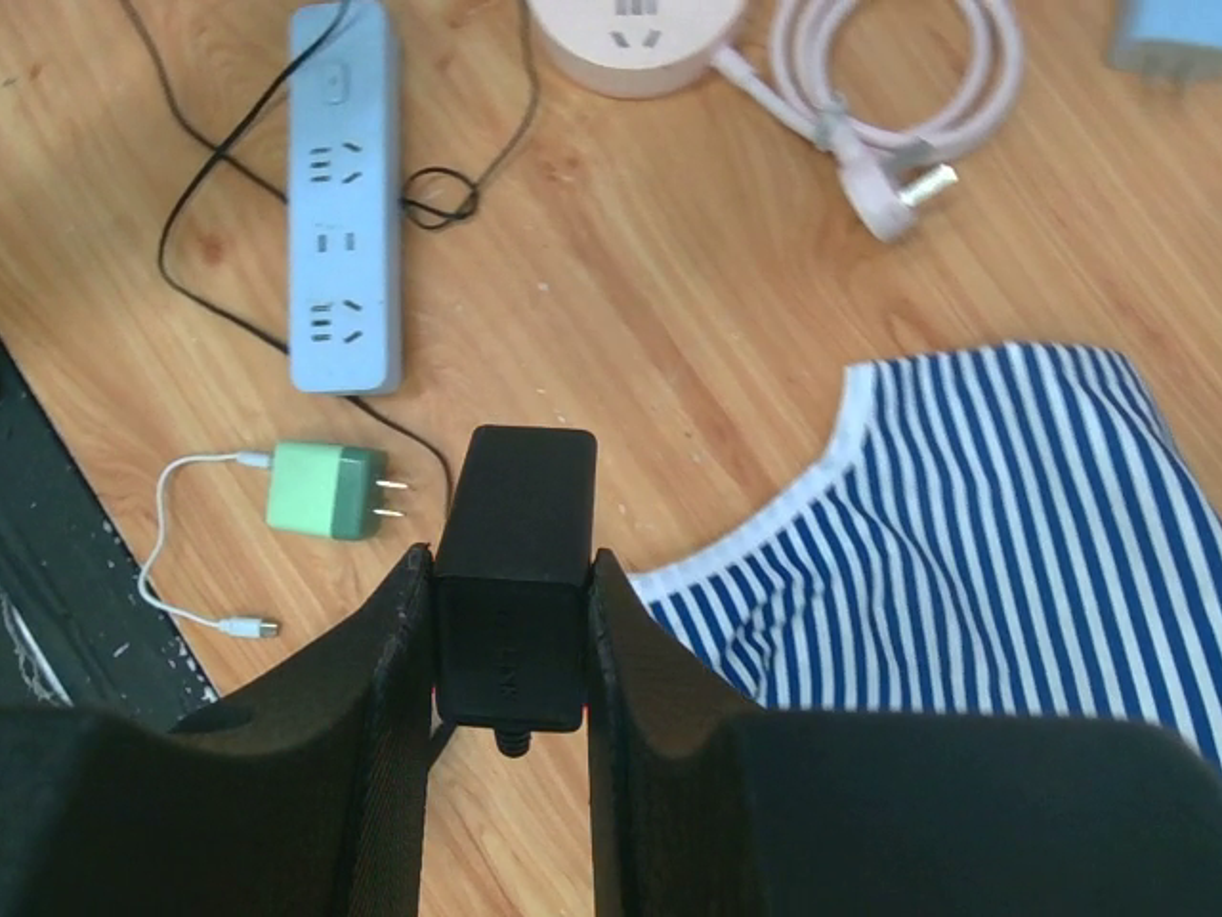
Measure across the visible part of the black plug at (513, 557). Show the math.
Actual size: about 6.1 cm
Edges: (504, 753), (520, 427)
Size in the image = sqrt((520 - 504)^2 + (753 - 427)^2) = 326 px
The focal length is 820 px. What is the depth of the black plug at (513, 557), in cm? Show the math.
Distance from the camera = focal length * actual size / size in the image = 820 * 6.1 / 326 = 15.3 cm
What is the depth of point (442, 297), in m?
0.384
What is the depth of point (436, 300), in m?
0.384
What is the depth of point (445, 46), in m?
0.384
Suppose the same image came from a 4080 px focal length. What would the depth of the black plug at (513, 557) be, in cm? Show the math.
Distance from the camera = focal length * actual size / size in the image = 4080 * 6.1 / 326 = 76.3 cm
